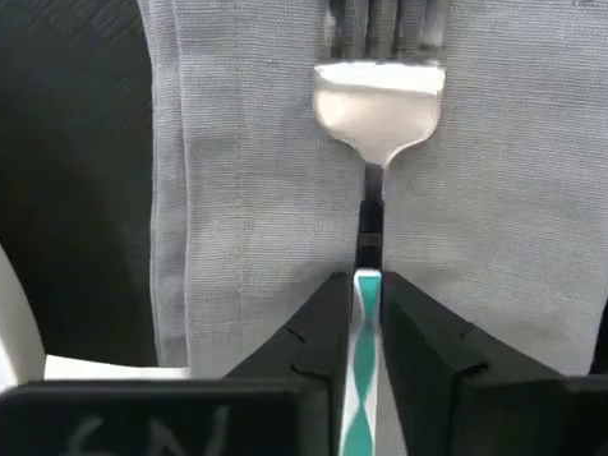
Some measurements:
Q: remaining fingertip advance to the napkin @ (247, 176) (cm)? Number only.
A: 1.1
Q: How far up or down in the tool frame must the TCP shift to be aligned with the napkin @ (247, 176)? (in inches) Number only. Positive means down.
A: -1.1
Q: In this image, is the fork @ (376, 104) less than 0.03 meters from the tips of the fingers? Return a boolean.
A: False
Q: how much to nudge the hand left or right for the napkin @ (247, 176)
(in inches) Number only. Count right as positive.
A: -1.3
